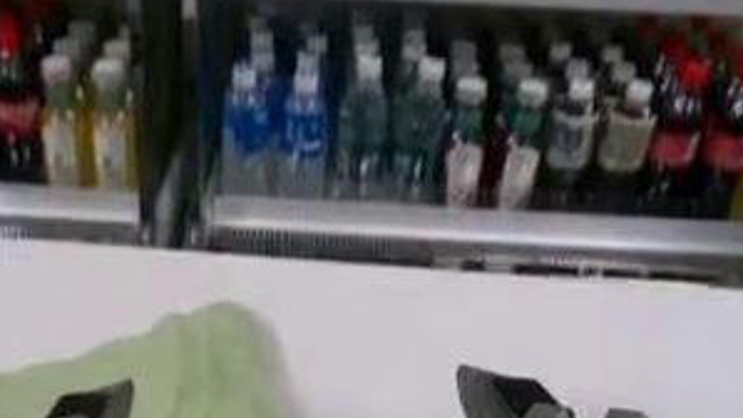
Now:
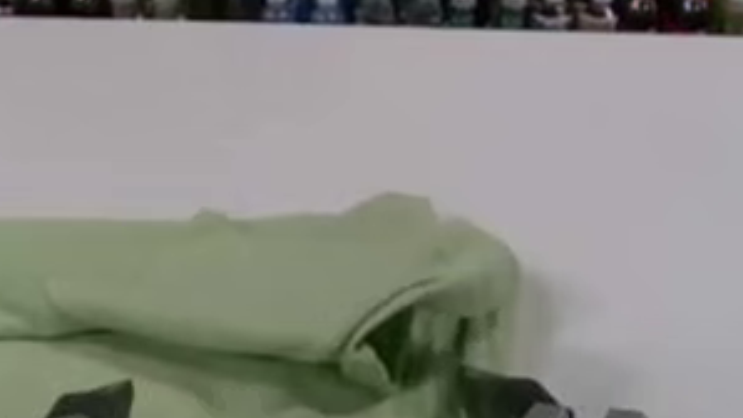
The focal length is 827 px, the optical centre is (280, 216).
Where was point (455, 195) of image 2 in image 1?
out of view
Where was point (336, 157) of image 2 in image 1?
out of view
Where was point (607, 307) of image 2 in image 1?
out of view
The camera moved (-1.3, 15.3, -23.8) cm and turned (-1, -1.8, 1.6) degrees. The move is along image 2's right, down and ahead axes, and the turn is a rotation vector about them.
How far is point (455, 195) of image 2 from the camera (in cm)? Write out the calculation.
In image 1: out of view, so can't triangulate
Estimated depth ≈ 42.8 cm
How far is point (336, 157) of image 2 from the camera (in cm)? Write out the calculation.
In image 1: out of view, so can't triangulate
Estimated depth ≈ 45.9 cm
